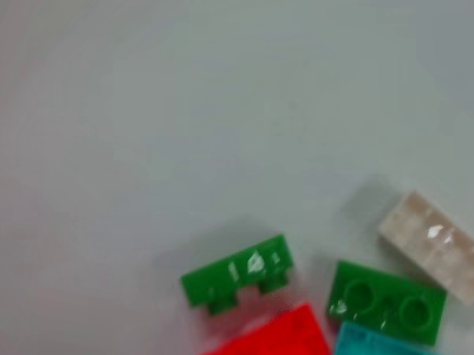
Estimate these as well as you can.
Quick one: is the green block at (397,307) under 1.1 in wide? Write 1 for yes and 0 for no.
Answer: 1
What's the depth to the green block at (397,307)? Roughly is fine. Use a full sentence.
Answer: The distance between the lens and the green block at (397,307) is 8 in.
